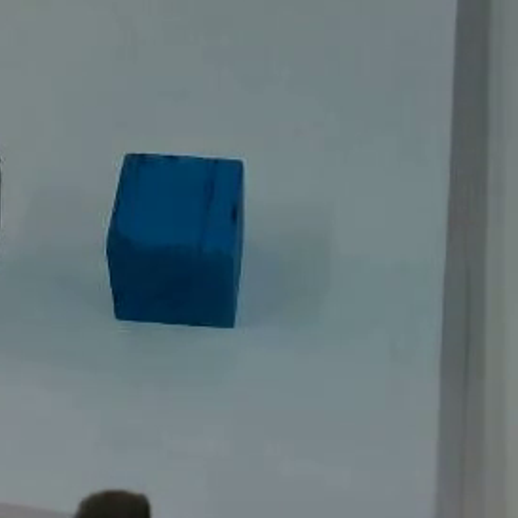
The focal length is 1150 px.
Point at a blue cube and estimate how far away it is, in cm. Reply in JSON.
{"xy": [179, 207], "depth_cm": 44.0}
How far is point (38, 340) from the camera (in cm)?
46.6
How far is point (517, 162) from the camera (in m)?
0.530
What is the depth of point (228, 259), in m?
0.429
